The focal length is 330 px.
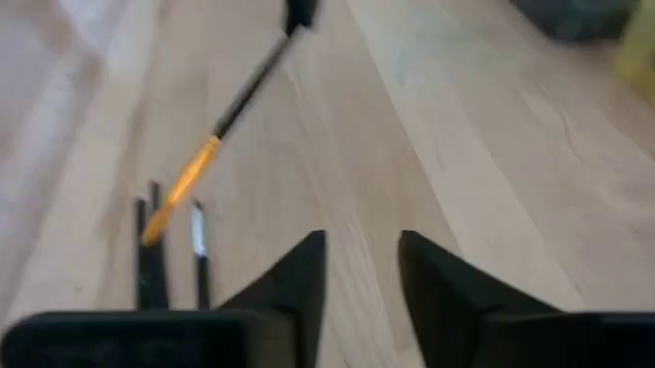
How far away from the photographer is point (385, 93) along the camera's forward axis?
265 millimetres

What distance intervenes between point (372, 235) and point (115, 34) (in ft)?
1.093

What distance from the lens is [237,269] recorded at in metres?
0.182

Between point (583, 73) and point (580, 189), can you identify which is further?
point (583, 73)

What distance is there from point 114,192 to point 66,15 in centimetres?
27.5

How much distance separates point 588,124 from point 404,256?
0.739 feet

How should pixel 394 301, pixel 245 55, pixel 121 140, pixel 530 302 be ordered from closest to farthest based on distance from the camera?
1. pixel 530 302
2. pixel 394 301
3. pixel 121 140
4. pixel 245 55

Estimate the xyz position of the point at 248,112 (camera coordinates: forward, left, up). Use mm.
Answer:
(261, 61, 56)

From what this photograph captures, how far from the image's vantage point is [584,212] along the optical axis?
191mm

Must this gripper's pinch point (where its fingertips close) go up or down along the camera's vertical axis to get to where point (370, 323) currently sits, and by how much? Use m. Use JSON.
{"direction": "down", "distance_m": 0.049}

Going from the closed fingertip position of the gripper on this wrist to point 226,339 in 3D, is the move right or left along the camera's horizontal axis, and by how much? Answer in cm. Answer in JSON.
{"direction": "left", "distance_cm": 2.1}

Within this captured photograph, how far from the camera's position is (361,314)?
6.43 inches

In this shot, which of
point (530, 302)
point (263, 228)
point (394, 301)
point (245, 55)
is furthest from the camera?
point (245, 55)

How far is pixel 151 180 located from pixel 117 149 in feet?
0.158

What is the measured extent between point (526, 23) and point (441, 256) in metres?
0.337

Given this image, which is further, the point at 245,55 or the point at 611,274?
the point at 245,55

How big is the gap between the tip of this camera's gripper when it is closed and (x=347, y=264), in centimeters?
7.5

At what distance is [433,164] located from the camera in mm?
220

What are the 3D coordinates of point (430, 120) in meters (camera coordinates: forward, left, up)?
(0.245, -0.077, 0.048)

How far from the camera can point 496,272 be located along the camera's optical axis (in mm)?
172

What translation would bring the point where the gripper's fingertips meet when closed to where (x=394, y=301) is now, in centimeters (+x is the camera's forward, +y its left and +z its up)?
(5.7, -2.4, -4.0)

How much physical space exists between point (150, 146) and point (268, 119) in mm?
89

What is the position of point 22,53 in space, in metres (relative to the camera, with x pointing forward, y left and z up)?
(0.319, 0.295, 0.127)

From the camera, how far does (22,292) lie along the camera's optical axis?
180mm

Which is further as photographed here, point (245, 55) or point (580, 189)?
point (245, 55)

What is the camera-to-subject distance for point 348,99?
10.33 inches

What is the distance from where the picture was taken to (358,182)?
214 mm
